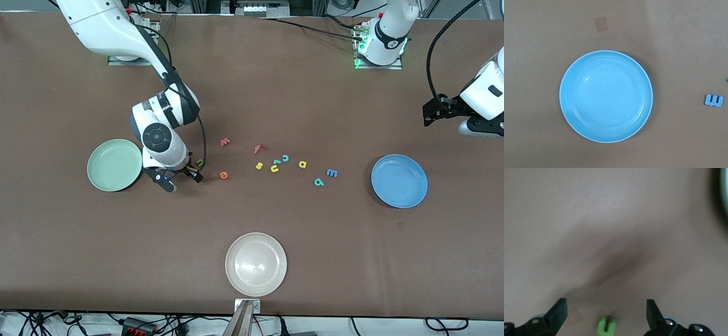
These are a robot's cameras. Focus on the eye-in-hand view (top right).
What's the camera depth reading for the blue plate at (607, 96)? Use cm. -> 55.6
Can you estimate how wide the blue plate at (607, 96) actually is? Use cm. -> 19.9
